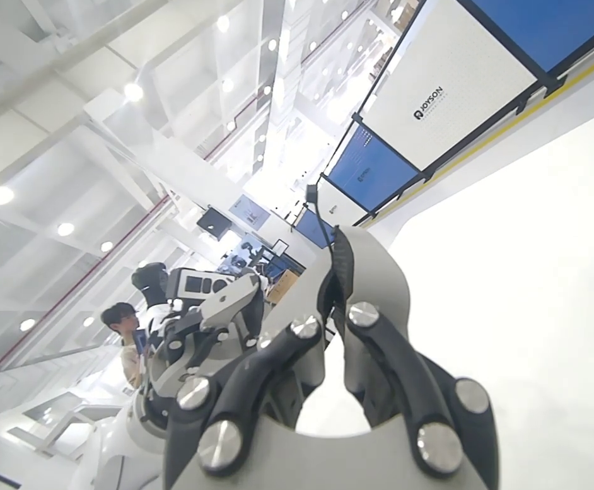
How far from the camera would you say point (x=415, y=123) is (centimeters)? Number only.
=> 263.5
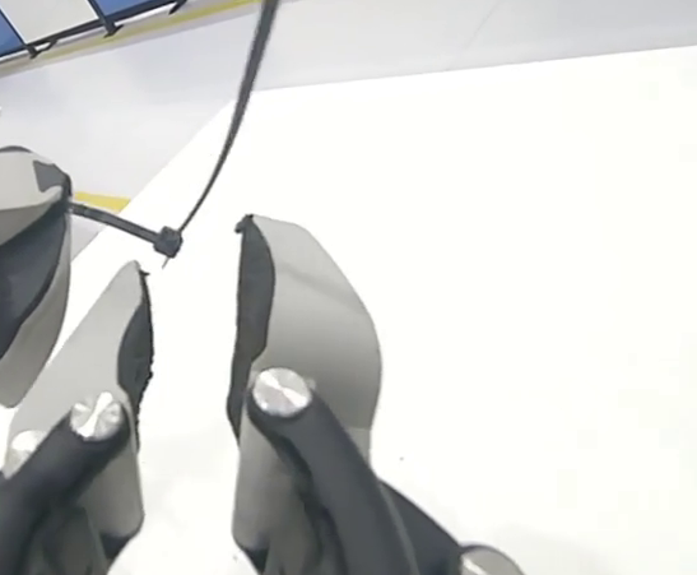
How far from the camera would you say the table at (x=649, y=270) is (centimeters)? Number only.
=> 31.3
